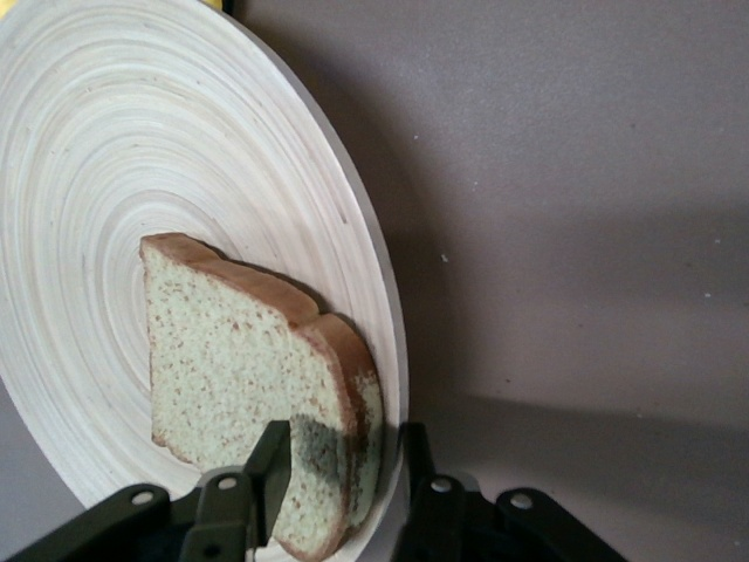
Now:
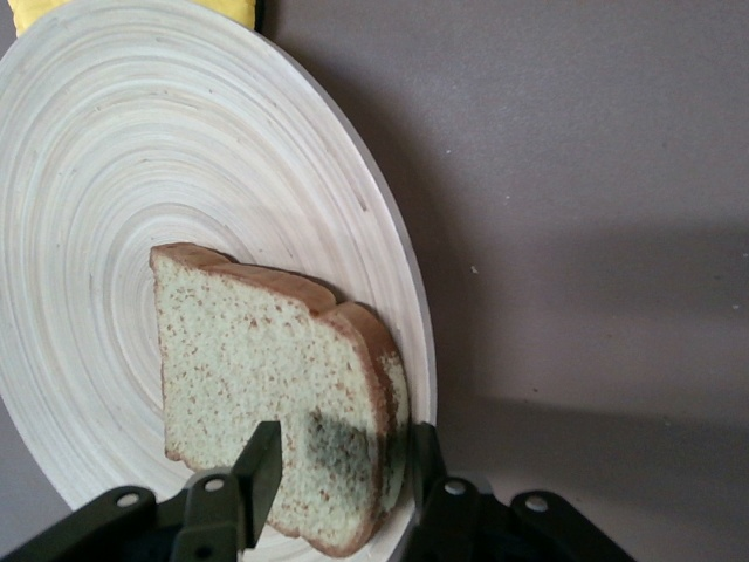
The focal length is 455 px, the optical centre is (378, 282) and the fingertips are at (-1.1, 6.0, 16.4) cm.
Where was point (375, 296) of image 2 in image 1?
[353, 309]
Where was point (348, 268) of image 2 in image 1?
[328, 276]
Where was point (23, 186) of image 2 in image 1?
[17, 162]
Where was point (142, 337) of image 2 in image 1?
[132, 320]
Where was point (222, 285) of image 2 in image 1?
[208, 284]
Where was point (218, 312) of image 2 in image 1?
[203, 310]
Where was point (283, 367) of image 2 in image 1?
[262, 373]
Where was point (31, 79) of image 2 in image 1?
[21, 54]
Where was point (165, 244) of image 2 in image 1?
[155, 233]
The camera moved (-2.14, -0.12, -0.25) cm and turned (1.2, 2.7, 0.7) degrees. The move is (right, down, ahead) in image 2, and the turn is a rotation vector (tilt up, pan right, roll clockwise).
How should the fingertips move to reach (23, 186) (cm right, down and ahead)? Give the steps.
Same point in image 1: (17, 162)
Lens distortion: small
Corrected for the turn = (17, 162) rotated by (-1.2, -2.7, -0.7) degrees = (-19, 172)
Disparity in x = -19 - 23 = -42 px
Pixels from centre = -19 - 378 = -397 px
Depth = (focal length · move right - pixels from centre · move ahead) / disparity = (455 · (-2.14) - (-397) · (-0.25)) / (-42) = (-973.7 - 99.25) / (-42) = -1072.95 / (-42) = 25.5 cm
Right of the camera ≈ -20.1 cm
Down from the camera ≈ -5.5 cm
From the fingertips = (right, down, depth) - fingertips = (-20.1, -5.5, 25.5) - (-1.1, 6.0, 16.4) = (-19.0, -11.5, 9.1) cm
Between the fingers? no
